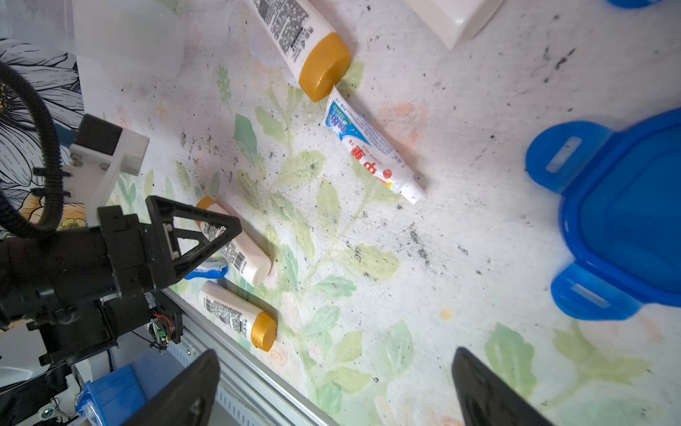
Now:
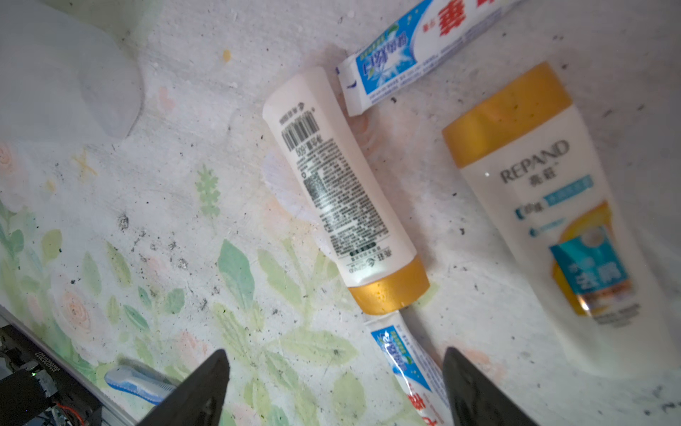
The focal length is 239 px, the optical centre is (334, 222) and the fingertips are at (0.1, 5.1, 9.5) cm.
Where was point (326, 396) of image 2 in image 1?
[313, 212]
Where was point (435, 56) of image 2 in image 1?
out of view
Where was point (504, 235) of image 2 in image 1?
out of view
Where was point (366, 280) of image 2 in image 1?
[303, 60]
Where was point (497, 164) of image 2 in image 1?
out of view
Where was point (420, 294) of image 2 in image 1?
[346, 65]
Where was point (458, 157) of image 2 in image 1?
out of view
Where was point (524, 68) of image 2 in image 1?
out of view
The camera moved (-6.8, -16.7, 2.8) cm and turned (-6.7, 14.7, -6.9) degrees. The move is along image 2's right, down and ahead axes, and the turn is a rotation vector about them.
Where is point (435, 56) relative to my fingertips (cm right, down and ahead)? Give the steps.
Match in image 1: out of view, so can't triangulate
Estimated depth ≈ 10.6 cm
Right of the camera ≈ 4.5 cm
Down from the camera ≈ -6.9 cm
From the fingertips = (right, down, depth) - fingertips = (4.5, -6.9, 10.6) - (0.1, 5.1, 9.5) = (4.4, -12.0, 1.1) cm
Between the fingers? no
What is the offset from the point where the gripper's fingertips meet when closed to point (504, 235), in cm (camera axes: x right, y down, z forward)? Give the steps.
Match in image 1: out of view, so can't triangulate
Estimated depth ≈ 10.4 cm
Right of the camera = (x - centre x) × depth / focal length = (504 - 334) × 10.4 / 239 = 7.4 cm
Down from the camera = (y - centre y) × depth / focal length = (235 - 222) × 10.4 / 239 = 0.6 cm
From the fingertips = (right, down, depth) - fingertips = (7.4, 0.6, 10.4) - (0.1, 5.1, 9.5) = (7.3, -4.5, 0.9) cm
Between the fingers? no
